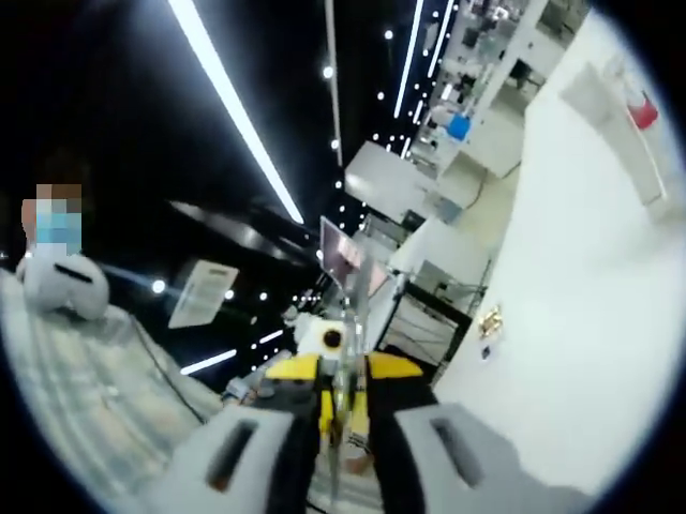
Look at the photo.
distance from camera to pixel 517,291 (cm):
32
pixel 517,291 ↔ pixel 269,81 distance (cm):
276
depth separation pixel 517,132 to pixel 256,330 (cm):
332
